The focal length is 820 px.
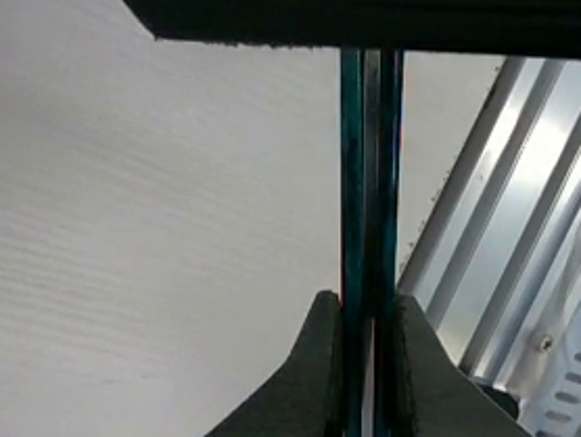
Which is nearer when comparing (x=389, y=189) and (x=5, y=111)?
(x=389, y=189)

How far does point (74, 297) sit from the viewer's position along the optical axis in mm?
314

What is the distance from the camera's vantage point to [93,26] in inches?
11.31

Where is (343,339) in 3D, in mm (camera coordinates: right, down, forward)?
(8, 18, 123)

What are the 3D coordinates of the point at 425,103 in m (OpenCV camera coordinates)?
(0.055, -0.047, 0.333)

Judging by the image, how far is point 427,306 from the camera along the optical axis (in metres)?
0.363

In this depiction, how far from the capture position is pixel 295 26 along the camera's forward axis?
83mm

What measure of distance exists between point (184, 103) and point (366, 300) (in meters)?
0.189

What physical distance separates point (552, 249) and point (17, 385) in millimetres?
233

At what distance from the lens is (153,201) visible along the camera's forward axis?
0.313 m

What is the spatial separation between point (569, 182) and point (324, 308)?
26.1 cm

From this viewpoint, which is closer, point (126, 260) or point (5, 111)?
point (5, 111)

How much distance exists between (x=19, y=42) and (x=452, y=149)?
0.171 meters

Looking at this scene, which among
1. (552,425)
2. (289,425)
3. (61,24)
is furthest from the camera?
(552,425)

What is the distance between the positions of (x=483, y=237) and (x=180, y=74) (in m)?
0.150

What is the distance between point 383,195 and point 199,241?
0.680 feet

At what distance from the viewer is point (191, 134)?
0.309m

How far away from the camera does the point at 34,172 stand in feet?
0.972

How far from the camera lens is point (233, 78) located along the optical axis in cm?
30.8

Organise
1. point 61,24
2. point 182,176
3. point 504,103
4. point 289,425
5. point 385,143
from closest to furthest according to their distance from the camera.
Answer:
point 289,425
point 385,143
point 61,24
point 182,176
point 504,103

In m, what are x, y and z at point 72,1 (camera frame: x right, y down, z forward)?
(-0.071, -0.072, 0.282)

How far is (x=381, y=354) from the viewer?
0.132 m

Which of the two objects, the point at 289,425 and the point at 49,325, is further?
the point at 49,325
